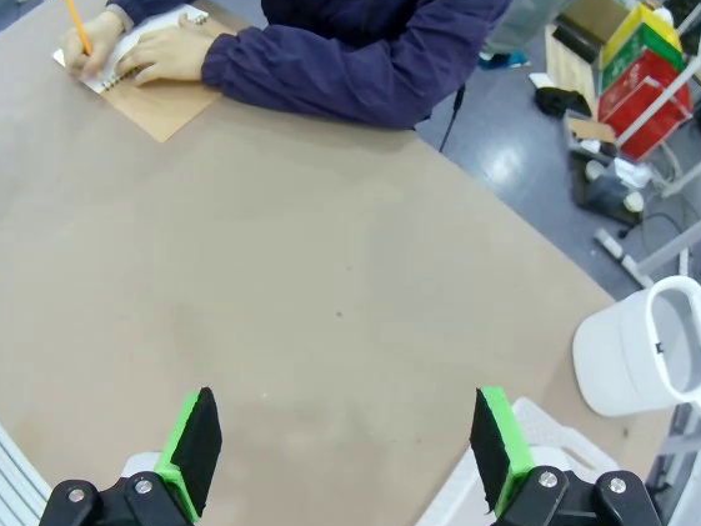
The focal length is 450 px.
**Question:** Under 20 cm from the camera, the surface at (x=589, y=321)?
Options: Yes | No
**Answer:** No

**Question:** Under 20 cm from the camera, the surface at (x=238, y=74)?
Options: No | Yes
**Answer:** No

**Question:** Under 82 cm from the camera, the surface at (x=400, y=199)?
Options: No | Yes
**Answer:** Yes

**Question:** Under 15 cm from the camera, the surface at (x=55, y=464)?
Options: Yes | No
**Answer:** No

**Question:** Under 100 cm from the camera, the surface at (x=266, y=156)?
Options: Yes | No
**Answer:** Yes

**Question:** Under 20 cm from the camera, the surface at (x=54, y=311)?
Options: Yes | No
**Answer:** No

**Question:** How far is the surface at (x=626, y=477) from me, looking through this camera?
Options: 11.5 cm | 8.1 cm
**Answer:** 8.1 cm

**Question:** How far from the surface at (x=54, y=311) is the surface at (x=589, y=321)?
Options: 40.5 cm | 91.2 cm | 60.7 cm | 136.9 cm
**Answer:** 60.7 cm

